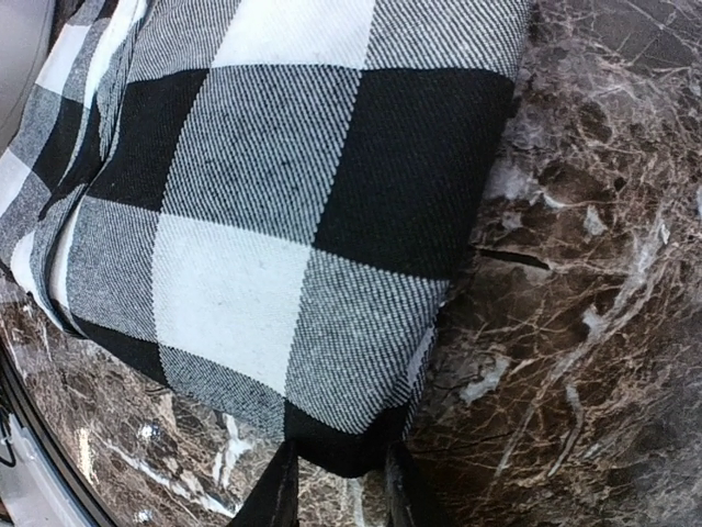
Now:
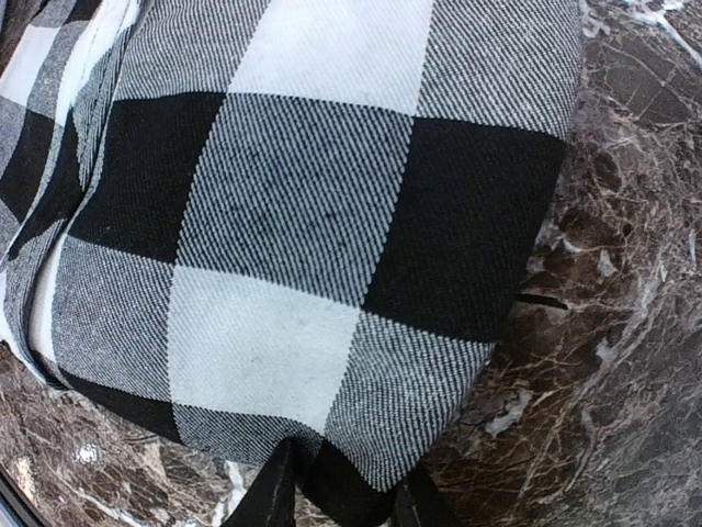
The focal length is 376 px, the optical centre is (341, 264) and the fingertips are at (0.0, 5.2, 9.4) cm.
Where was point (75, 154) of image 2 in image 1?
[97, 130]
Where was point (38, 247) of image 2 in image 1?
[62, 207]
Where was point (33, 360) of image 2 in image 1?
[52, 308]
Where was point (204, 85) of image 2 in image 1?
[194, 63]
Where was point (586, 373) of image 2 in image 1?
[571, 343]
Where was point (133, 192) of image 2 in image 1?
[134, 155]
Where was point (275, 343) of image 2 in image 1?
[239, 286]
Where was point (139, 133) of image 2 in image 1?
[145, 108]
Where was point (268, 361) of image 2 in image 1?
[233, 305]
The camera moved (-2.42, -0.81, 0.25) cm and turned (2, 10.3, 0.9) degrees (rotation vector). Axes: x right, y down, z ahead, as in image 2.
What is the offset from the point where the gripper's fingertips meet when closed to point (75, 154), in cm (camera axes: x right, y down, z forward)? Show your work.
In image 1: (97, 130)
Lens distortion: too large to triangulate
Estimated depth ≈ 8.8 cm
Right of the camera ≈ -7.8 cm
Down from the camera ≈ -3.2 cm
From the fingertips = (right, down, depth) - fingertips = (-7.8, -3.2, 8.8) - (0.0, 5.2, 9.4) = (-7.8, -8.4, -0.6) cm
Is that point where the fingertips would close? no
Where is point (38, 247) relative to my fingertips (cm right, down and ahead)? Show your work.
In image 1: (62, 207)
Lens distortion: large, but it has little effect on this depth
Corrected for the turn = (62, 207) rotated by (-2, -10.3, -0.9) degrees = (-60, 217)
Disparity in x = -60 - 38 = -98 px
Pixels from centre = -60 - 341 = -401 px
Depth = (focal length · move right - pixels from centre · move ahead) / disparity = (376 · (-2.42) - (-401) · 0.25) / (-98) = (-909.92 - (-100.25)) / (-98) = -809.67 / (-98) = 8.3 cm
Right of the camera ≈ -8.6 cm
Down from the camera ≈ -0.5 cm
From the fingertips = (right, down, depth) - fingertips = (-8.6, -0.5, 8.3) - (0.0, 5.2, 9.4) = (-8.6, -5.7, -1.1) cm
Is that point where the fingertips would close? no
